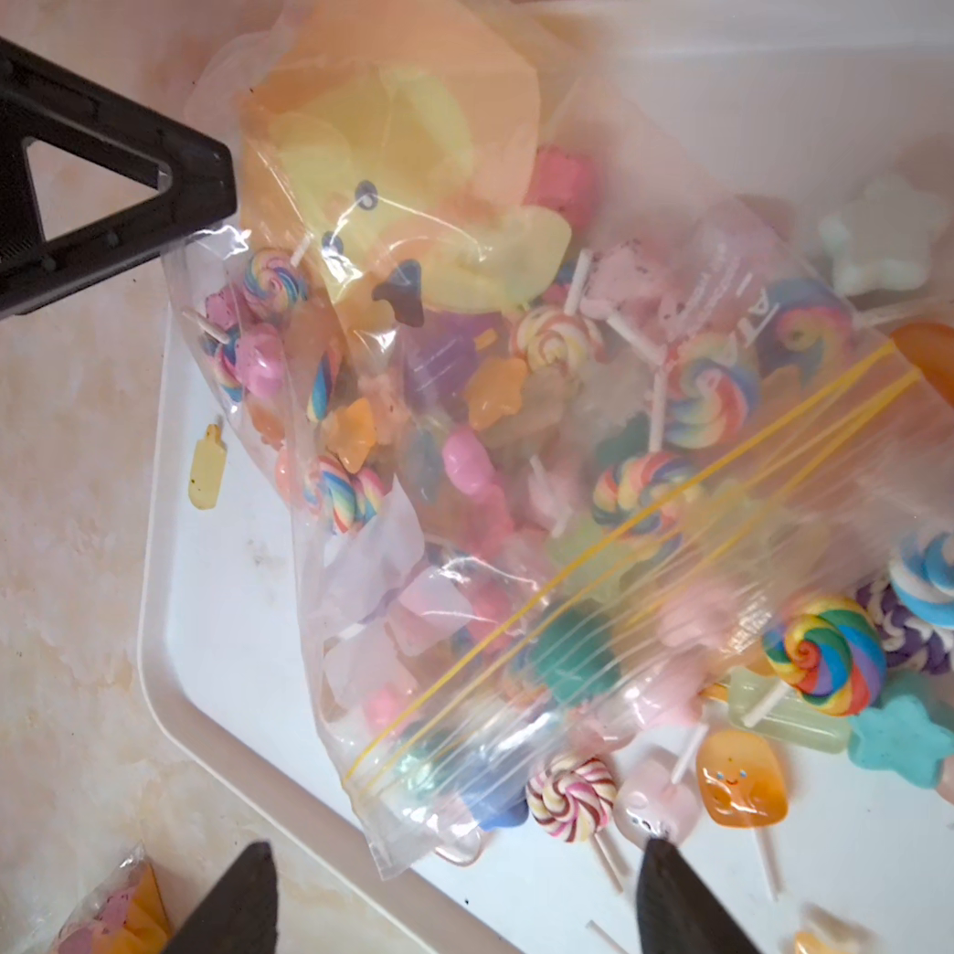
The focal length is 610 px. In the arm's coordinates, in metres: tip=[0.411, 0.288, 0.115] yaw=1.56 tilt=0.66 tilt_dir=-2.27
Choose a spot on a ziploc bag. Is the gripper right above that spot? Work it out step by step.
Ziploc bag: pixel (588, 436)
Going straight down, the gripper lands at: (607, 718)
Offset right in the picture: about -0.005 m
Offset up in the picture: about 0.070 m
Picture right, in the arm's axes = (cos(yaw), sin(yaw)) = (cos(1.56), sin(1.56)) = (0.011, 1.000)
Picture up, in the arm's axes = (-sin(yaw), cos(yaw)) = (-1.000, 0.011)
Move = offset right * picture right + offset up * picture up = -0.005 * (0.011, 1.000) + 0.070 * (-1.000, 0.011) = (-0.070, -0.004) m
Target = tip + move = (0.411, 0.288) + (-0.070, -0.004) = (0.341, 0.284) m
Distance to move = sqrt((-0.070)^2 + (-0.004)^2) = 0.070 m
Lined up (within 0.02 m)? 0.070 >= 0.02, so no
